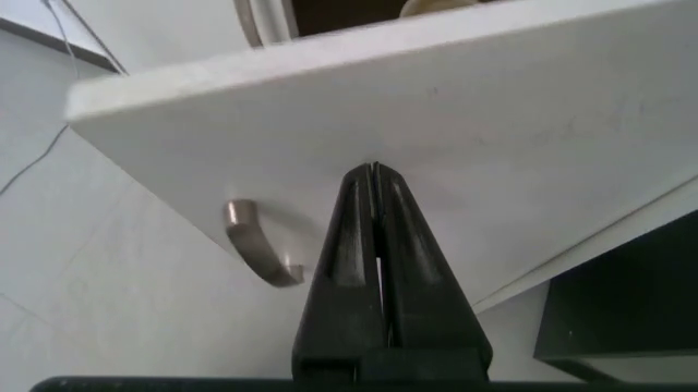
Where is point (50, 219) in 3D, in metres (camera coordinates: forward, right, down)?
(0.991, -0.816, 0.073)

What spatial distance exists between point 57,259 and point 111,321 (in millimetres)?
253

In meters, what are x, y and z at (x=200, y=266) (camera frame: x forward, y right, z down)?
(0.879, -0.356, 0.179)

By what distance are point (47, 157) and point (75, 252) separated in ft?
1.233

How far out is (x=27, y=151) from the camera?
111.8 cm

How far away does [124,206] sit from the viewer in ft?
3.214

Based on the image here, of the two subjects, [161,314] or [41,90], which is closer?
[161,314]

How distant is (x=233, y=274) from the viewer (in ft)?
2.825

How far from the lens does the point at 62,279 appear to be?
2.962ft

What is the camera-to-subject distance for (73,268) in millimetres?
912

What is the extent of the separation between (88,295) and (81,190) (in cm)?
32.6

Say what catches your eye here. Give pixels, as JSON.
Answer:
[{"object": "door panel", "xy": [491, 98]}, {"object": "metal handle", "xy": [262, 245]}]

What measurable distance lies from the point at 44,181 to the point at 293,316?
0.869 m

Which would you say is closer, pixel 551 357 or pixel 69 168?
pixel 551 357

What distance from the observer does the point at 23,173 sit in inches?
42.56

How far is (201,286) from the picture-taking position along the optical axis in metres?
0.855

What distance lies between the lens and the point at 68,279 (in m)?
0.901
